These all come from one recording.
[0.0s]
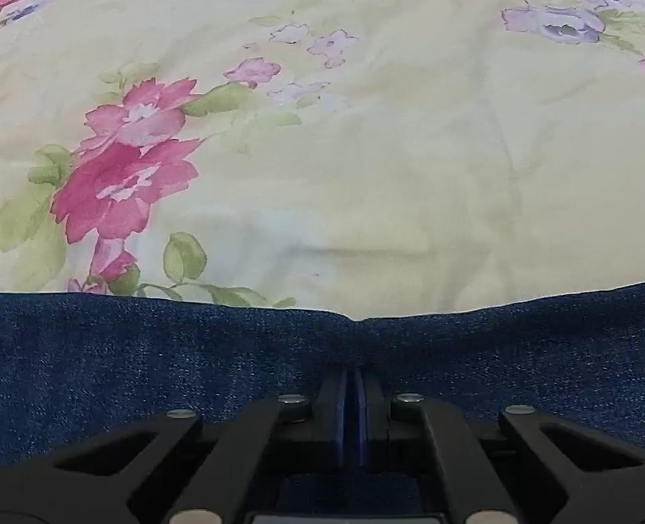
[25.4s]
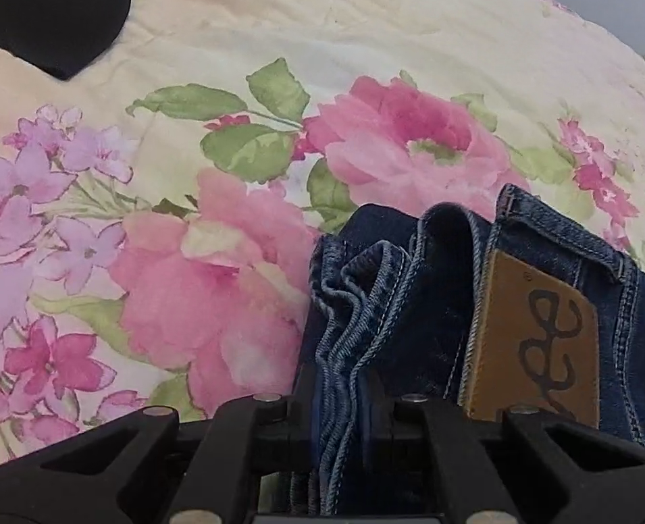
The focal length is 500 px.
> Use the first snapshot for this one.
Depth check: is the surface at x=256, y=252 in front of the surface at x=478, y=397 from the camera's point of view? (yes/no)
no
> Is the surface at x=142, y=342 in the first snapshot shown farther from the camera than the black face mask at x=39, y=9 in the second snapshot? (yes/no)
no
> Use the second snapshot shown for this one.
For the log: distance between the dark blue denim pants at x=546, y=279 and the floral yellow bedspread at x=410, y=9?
~35.2 centimeters
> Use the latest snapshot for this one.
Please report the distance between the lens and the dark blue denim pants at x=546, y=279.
~16.5 centimeters
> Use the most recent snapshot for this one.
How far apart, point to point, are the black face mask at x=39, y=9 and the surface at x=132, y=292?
~20.1 centimeters
